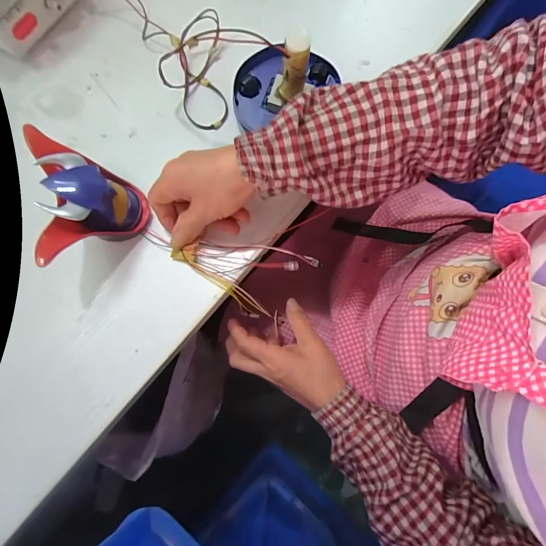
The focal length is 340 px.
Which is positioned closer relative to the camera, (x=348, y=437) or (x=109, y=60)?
(x=348, y=437)

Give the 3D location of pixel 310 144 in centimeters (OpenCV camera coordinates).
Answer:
(2.9, -10.0, 26.2)

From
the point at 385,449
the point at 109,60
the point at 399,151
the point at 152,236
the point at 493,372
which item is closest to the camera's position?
the point at 493,372

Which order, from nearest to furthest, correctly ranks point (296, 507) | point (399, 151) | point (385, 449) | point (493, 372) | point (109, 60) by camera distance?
point (493, 372), point (399, 151), point (385, 449), point (109, 60), point (296, 507)

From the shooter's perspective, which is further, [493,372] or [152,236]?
[152,236]

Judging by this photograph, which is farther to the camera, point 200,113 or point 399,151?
point 200,113

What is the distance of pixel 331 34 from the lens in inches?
18.35

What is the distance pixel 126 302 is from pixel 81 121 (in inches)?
8.33

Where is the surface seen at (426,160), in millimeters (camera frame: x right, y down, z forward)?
(124, -91, 273)

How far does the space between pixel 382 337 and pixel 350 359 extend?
0.053 m

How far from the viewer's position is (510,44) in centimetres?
23.0

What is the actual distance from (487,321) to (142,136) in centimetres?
36.9

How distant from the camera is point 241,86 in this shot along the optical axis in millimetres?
347

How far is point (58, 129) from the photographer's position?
0.364m

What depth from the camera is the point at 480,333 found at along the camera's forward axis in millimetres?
246

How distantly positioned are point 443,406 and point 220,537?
15.37 inches

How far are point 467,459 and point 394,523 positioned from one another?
97mm

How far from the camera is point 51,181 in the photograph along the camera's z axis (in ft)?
0.905

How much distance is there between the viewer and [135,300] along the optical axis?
32.7 cm

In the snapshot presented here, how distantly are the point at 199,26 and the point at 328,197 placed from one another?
253 millimetres

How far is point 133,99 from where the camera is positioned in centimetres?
37.2

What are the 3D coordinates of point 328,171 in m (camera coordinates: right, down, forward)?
(0.046, -0.084, 0.278)

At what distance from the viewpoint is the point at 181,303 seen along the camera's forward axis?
328mm
